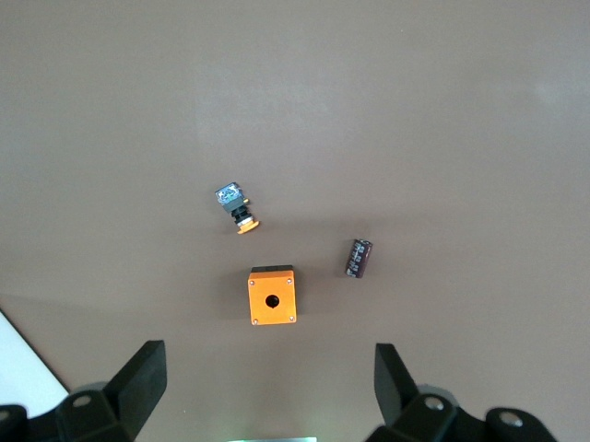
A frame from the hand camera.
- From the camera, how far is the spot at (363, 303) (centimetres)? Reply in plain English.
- Along the camera's viewing axis, the spot at (363, 303) is 63.5 cm out.
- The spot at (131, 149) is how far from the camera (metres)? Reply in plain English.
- Looking through the camera, the spot at (131, 149) is about 0.571 m away.
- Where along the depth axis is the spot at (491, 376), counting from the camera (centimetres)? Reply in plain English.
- Measured from the camera, the spot at (491, 376) is 67.2 cm away.
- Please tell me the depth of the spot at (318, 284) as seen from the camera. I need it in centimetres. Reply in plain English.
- From the lens, the spot at (318, 284) is about 62.6 cm away.
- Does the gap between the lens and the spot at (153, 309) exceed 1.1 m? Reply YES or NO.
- NO
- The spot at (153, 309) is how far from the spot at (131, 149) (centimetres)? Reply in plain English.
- The distance of the spot at (131, 149) from the spot at (153, 309) is about 27.8 cm.
